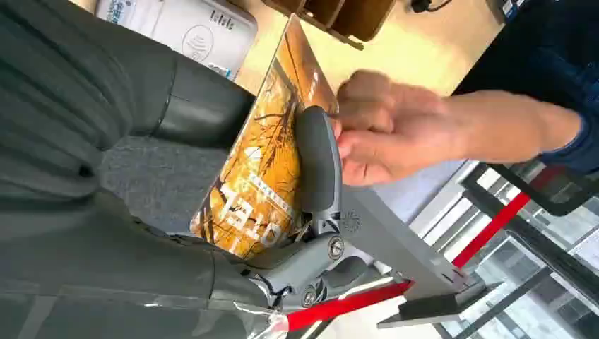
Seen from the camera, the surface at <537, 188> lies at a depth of 945 mm.
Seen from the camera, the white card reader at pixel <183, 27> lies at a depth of 258 mm.
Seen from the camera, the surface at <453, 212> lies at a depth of 3754 mm.
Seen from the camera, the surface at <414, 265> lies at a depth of 1144 mm.
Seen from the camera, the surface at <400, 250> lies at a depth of 1189 mm.
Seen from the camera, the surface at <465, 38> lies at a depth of 517 mm.
